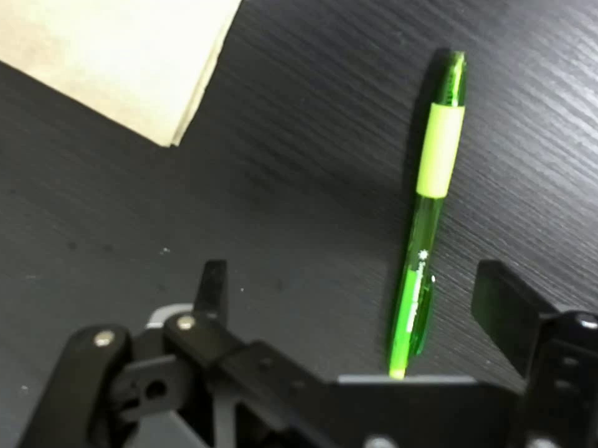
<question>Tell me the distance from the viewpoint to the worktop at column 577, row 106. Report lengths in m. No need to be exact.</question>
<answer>0.16</answer>
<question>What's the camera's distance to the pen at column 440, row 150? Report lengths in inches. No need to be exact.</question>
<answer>6</answer>
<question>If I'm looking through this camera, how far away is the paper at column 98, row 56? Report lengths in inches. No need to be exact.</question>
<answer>6</answer>
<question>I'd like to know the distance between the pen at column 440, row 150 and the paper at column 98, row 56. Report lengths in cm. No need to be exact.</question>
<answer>12</answer>
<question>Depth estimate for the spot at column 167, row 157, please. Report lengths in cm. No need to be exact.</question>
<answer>17</answer>
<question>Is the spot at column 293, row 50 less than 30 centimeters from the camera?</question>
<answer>yes</answer>
